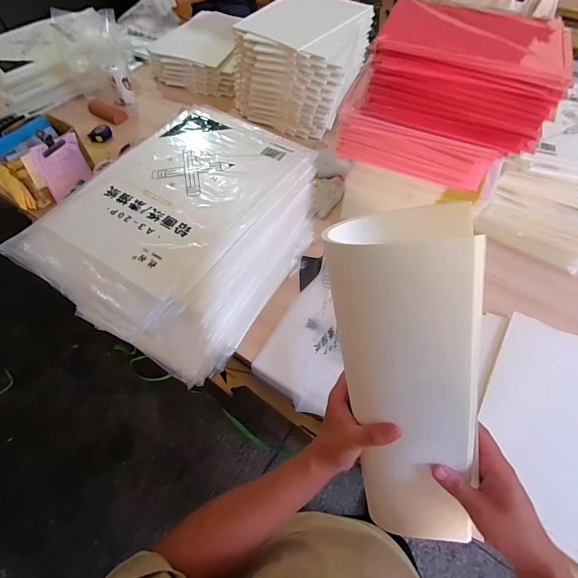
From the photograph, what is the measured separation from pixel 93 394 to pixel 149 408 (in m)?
0.253

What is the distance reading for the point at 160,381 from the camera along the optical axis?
1421 millimetres

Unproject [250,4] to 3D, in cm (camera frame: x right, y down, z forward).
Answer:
(-18.9, -136.1, 158.7)

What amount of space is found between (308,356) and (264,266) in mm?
233

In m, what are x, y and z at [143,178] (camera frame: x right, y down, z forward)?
(-0.275, -0.207, 0.617)

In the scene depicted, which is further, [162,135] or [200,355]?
[162,135]

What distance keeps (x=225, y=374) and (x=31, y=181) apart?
2.813 ft

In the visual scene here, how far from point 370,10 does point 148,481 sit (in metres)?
1.895

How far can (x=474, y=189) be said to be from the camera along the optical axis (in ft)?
2.230

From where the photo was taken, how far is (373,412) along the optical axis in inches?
14.75

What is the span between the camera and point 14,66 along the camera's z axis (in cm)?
112.1

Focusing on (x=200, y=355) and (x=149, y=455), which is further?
(x=149, y=455)

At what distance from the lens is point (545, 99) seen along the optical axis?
20.64 inches

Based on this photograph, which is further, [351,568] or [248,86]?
[248,86]

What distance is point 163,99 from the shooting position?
4.136 feet

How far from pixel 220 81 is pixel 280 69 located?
34.2 centimetres

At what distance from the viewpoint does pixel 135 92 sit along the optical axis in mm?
1293

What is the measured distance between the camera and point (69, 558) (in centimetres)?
115.7

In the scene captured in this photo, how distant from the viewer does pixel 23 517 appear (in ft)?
3.897

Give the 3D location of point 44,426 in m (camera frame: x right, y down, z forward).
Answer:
(-0.997, 0.560, 1.323)

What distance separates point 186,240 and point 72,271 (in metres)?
0.183

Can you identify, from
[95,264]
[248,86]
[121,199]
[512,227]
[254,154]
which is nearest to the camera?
[95,264]

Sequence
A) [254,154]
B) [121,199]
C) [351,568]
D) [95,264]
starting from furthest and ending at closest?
[254,154] > [121,199] > [95,264] > [351,568]
